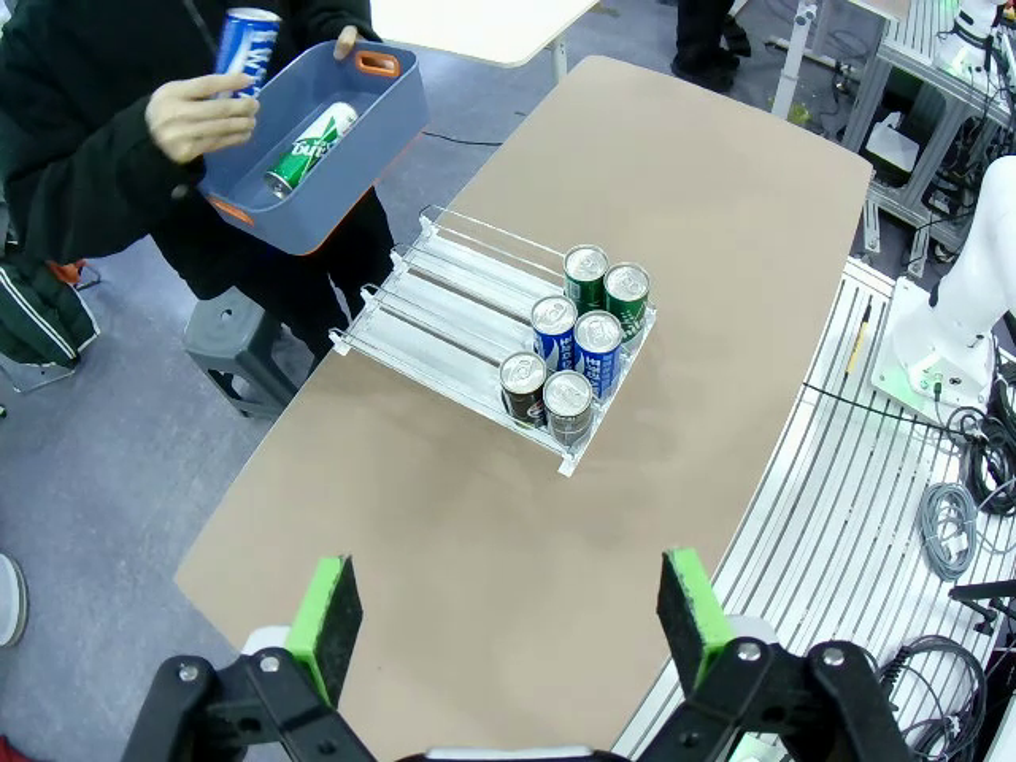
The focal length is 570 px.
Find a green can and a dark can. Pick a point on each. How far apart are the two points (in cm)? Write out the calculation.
Green can: at (626, 281), depth ≈ 62.0 cm
Dark can: at (524, 372), depth ≈ 61.0 cm
Difference across the image ≈ 15.2 cm
Depth difference = 62.0 - 61.0 = 1.0 cm
Distance = √(difference across the image² + depth difference²) = √(15.2² + 1.0²) = 15.2 cm
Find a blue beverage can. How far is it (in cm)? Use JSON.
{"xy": [245, 48], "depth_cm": 45.6}
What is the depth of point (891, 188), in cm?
166.5
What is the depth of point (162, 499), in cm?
168.5
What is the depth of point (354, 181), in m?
0.633
